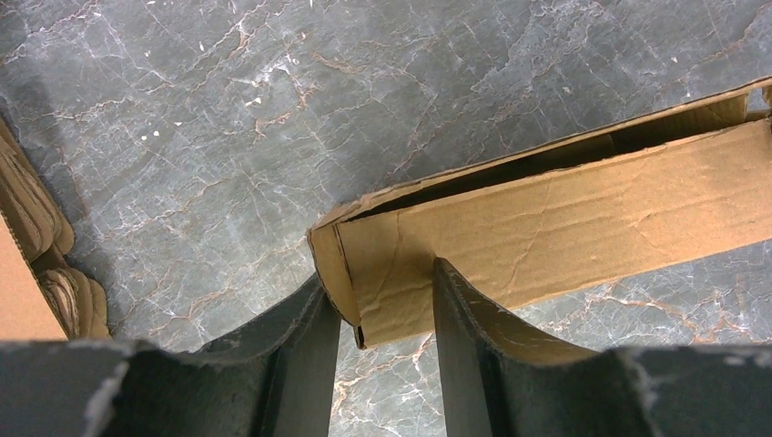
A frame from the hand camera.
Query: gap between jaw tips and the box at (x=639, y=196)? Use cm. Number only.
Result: 10.1
